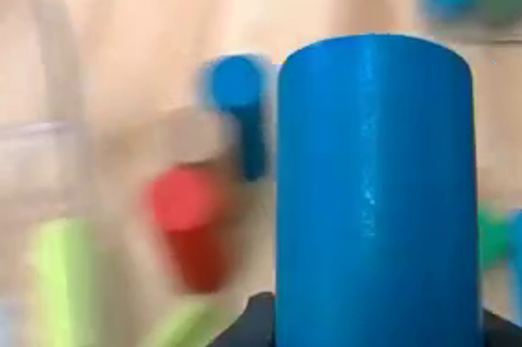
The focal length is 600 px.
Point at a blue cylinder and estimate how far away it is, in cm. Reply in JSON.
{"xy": [381, 338], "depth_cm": 7.6}
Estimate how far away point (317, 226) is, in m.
0.08
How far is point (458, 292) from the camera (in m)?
0.08
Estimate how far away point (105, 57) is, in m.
0.35
